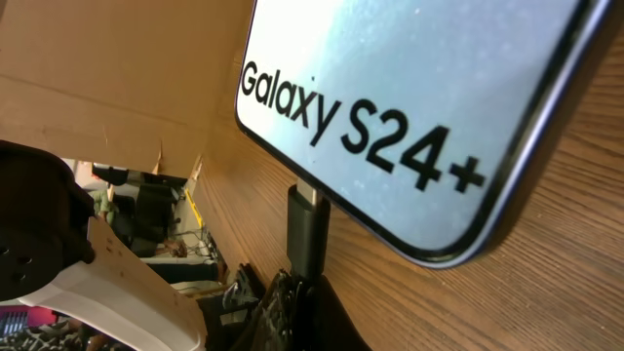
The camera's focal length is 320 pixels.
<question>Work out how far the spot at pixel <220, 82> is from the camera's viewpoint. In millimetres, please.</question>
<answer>~856 millimetres</answer>
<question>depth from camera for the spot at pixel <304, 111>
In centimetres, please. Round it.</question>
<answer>~7 centimetres</answer>
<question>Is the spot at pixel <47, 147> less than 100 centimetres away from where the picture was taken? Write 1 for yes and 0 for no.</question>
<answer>1</answer>
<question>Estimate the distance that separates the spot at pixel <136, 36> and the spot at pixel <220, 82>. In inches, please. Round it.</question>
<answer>~9 inches</answer>
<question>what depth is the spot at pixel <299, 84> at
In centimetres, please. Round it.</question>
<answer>~7 centimetres</answer>
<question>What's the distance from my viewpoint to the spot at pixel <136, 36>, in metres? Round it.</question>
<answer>~0.72 metres</answer>
